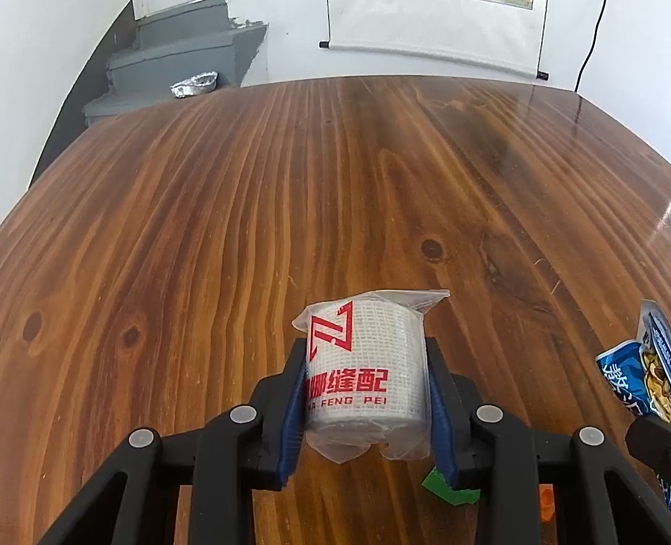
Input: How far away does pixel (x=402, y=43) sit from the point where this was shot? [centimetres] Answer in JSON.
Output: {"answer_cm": 97.2}
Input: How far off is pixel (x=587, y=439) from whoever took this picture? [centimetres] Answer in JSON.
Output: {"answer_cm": 5.9}
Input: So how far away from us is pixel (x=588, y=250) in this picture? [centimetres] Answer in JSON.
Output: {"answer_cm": 21.6}
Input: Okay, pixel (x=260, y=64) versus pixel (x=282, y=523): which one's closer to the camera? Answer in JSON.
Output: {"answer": "pixel (x=282, y=523)"}
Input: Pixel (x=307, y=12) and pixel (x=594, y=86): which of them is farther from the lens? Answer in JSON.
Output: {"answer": "pixel (x=307, y=12)"}
